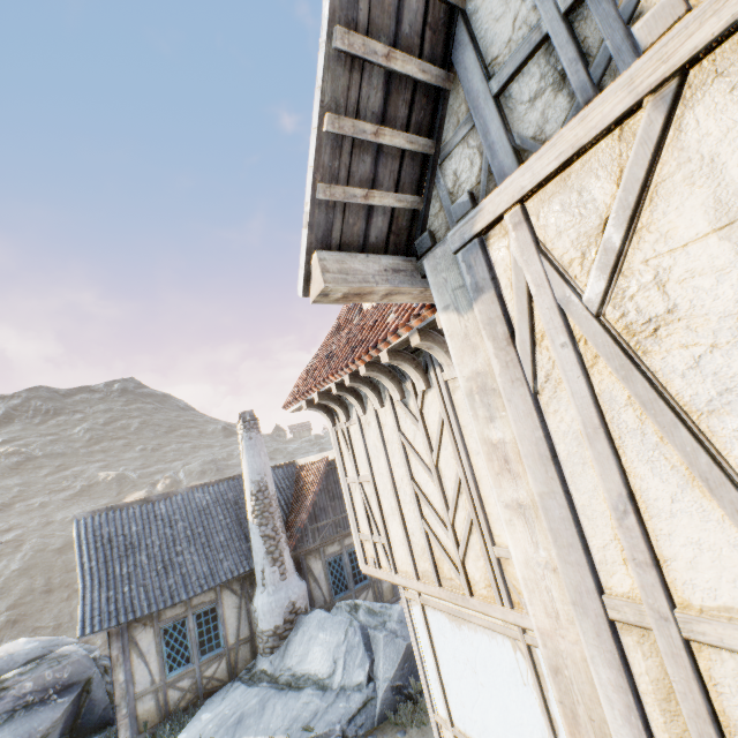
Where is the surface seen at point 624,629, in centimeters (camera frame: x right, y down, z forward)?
(109, 111, 158)

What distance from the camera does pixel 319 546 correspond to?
13133mm

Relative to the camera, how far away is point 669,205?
4.26ft

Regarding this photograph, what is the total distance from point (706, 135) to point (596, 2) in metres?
0.89

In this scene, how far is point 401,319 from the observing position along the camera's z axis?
3.84m

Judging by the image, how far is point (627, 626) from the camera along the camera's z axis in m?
1.57

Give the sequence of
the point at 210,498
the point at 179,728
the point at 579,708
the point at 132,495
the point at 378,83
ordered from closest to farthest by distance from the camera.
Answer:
the point at 579,708 → the point at 378,83 → the point at 179,728 → the point at 210,498 → the point at 132,495

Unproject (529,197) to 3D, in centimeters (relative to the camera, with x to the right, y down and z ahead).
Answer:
(75, -80, 173)

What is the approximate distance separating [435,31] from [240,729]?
12.8m

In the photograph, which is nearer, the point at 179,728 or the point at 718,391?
the point at 718,391

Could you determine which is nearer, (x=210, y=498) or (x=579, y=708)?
(x=579, y=708)

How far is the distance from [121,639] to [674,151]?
14241mm

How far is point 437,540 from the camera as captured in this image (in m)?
4.36

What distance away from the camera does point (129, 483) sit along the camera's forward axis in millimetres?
59469

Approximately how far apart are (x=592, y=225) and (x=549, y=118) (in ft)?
2.37

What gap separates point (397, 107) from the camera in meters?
2.23

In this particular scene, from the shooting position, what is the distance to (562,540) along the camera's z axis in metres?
1.74

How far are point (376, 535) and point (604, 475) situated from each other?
463 cm

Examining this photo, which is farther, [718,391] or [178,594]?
[178,594]

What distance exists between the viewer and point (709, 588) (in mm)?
1316

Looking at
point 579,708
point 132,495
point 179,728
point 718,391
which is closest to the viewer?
point 718,391

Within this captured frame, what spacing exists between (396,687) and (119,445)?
290 feet

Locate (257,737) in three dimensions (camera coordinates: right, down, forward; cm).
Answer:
(-251, 832, 834)
